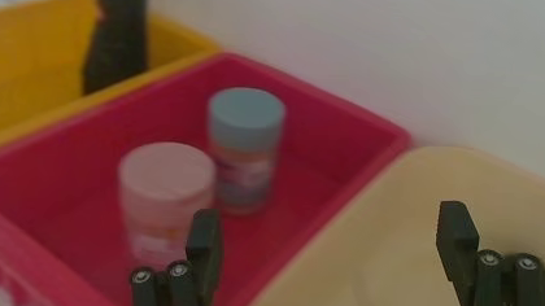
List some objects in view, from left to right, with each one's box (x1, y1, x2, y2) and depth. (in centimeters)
jar with pink lid: [118, 143, 215, 268]; 26.2 cm
jar with blue lid: [208, 87, 285, 214]; 32.0 cm

